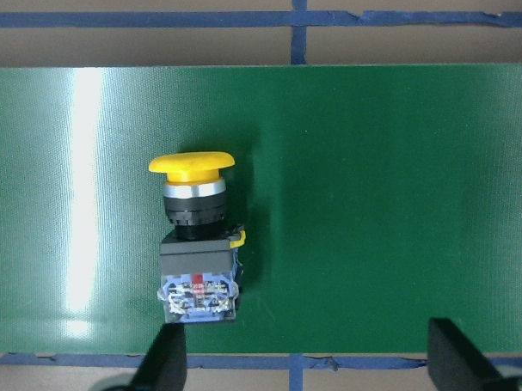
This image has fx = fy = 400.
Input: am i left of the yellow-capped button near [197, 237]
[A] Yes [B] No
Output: B
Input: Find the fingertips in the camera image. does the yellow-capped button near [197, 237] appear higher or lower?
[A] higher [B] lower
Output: A
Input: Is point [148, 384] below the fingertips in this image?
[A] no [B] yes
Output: B
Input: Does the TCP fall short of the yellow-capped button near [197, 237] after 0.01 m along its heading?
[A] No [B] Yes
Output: B
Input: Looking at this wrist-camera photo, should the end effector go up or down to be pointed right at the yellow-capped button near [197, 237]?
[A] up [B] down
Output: A
